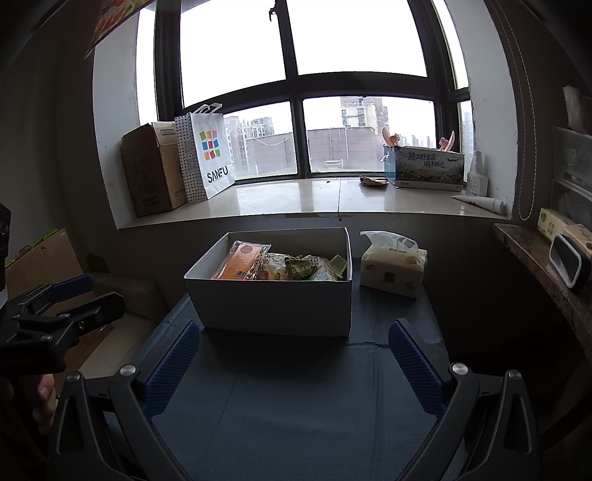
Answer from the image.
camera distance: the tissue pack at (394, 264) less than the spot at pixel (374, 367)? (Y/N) N.
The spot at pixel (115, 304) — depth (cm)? About 11.9 cm.
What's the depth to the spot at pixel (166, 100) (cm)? The depth is 94.0 cm.
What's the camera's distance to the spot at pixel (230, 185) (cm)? The camera is 112.6 cm from the spot at pixel (230, 185).
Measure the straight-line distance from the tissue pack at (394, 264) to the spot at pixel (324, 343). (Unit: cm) About 20.7 cm, straight-line.
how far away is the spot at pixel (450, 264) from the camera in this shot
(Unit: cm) 54.3 cm or so.
